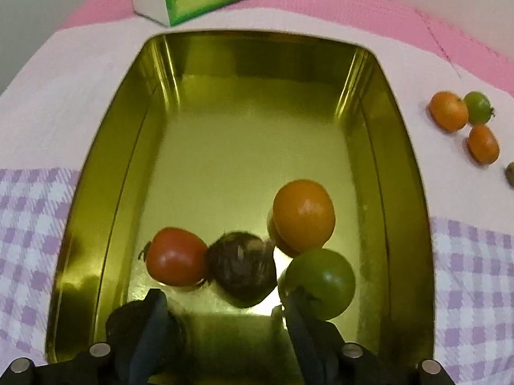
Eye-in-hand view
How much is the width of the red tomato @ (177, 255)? 0.031 m
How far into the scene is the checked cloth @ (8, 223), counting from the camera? 0.180 m
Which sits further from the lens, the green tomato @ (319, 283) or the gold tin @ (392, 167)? the gold tin
